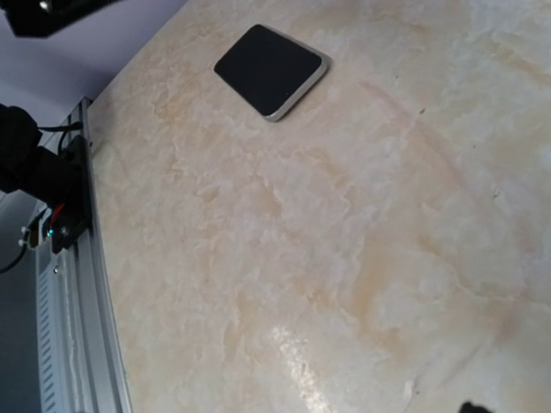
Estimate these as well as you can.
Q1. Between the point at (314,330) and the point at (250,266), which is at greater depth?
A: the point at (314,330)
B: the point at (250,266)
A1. B: the point at (250,266)

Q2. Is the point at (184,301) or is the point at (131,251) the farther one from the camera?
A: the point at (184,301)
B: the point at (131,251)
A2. B: the point at (131,251)

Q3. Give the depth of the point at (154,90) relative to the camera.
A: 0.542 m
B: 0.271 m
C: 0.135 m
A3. A: 0.542 m

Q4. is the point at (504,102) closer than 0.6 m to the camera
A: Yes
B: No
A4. A: Yes

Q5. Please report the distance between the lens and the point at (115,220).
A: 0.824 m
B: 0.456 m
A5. B: 0.456 m

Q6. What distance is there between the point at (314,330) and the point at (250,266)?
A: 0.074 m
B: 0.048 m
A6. A: 0.074 m

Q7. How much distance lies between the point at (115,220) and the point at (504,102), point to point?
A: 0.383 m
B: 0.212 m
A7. A: 0.383 m

